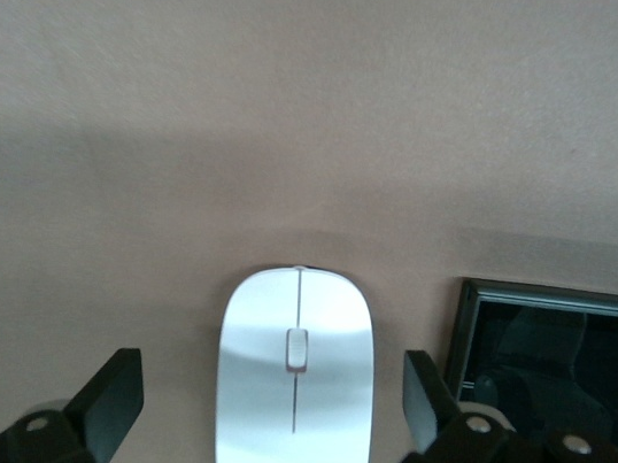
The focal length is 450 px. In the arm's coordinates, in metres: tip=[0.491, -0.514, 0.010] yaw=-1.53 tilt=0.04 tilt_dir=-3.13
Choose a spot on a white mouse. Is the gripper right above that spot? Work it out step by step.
White mouse: at (293, 380)
Spot straight below the gripper: (273, 378)
Offset right in the image ≈ 0.008 m
Offset up in the image ≈ 0.004 m
Image right, in the arm's axes = (cos(yaw), sin(yaw)) = (cos(-1.53), sin(-1.53)) = (0.041, -0.999)
Image up, in the arm's axes = (-sin(yaw), cos(yaw)) = (0.999, 0.041)
Move = offset right × image right + offset up × image up = 0.008 × (0.041, -0.999) + 0.004 × (0.999, 0.041) = (0.004, -0.008) m
Goal = tip + move = (0.491, -0.514) + (0.004, -0.008) = (0.495, -0.522) m
Distance to move = √(0.004² + (-0.008)²) = 0.009 m
Lined up (within 0.02 m)? 0.009 < 0.02, so yes
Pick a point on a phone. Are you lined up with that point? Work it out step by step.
Phone: at (555, 362)
Spot straight below the gripper: (273, 378)
Offset right in the image ≈ 0.107 m
Offset up in the image ≈ 0.003 m
Image right, in the arm's axes = (cos(yaw), sin(yaw)) = (cos(-1.53), sin(-1.53)) = (0.041, -0.999)
Image up, in the arm's axes = (-sin(yaw), cos(yaw)) = (0.999, 0.041)
Move = offset right × image right + offset up × image up = 0.107 × (0.041, -0.999) + 0.003 × (0.999, 0.041) = (0.007, -0.107) m
Goal = tip + move = (0.491, -0.514) + (0.007, -0.107) = (0.498, -0.621) m
Distance to move = √(0.007² + (-0.107)²) = 0.107 m
Lined up (within 0.02 m)? 0.107 ≥ 0.02, so no
